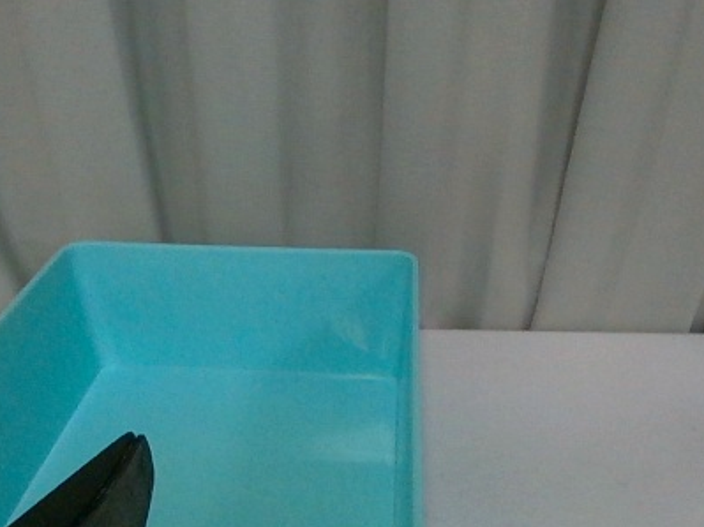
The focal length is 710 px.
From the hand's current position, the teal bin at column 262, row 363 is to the left.
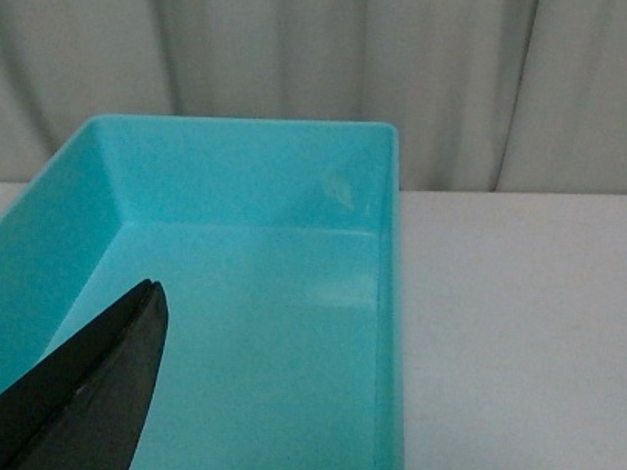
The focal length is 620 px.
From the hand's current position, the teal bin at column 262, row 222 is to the left.
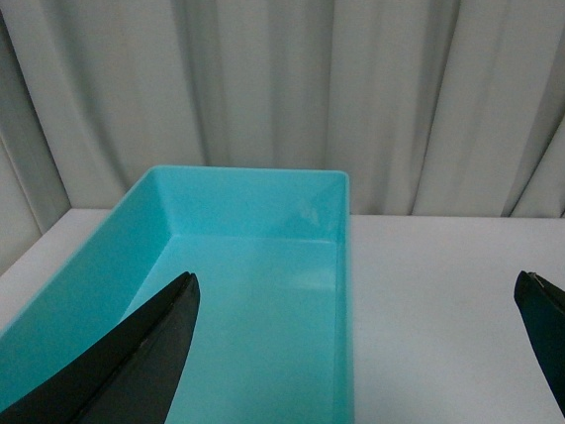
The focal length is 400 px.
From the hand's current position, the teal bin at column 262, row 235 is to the left.
